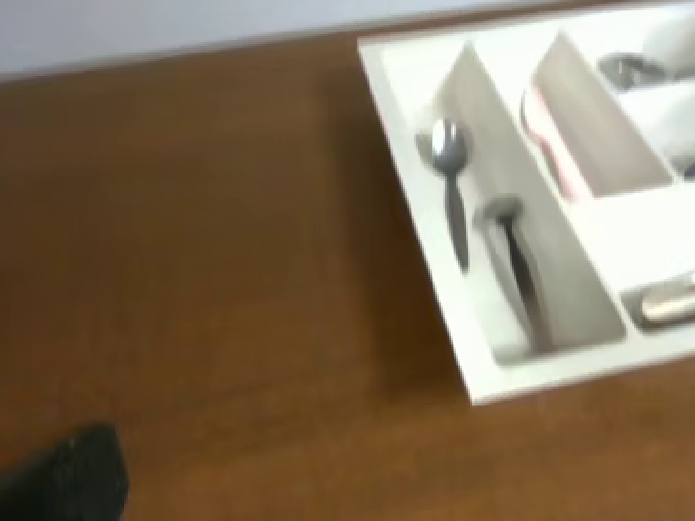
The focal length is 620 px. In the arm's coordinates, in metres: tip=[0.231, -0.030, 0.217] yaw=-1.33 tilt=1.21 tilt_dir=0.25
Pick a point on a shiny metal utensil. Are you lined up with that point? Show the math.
Shiny metal utensil: pixel (451, 136)
Spot straight below the gripper: below the picture
Offset right in the picture ≈ 0.019 m
Offset up in the picture ≈ 0.355 m
Picture right, in the arm's axes = (cos(yaw), sin(yaw)) = (cos(-1.33), sin(-1.33)) = (0.238, -0.971)
Picture up, in the arm's axes = (-sin(yaw), cos(yaw)) = (0.971, 0.238)
Move = offset right * picture right + offset up * picture up = 0.019 * (0.238, -0.971) + 0.355 * (0.971, 0.238) = (0.349, 0.066) m
Target = tip + move = (0.231, -0.030) + (0.349, 0.066) = (0.580, 0.036) m
Distance to move = sqrt(0.349^2 + 0.066^2) = 0.355 m
Lined up (within 0.02 m)? 0.355 >= 0.02, so no
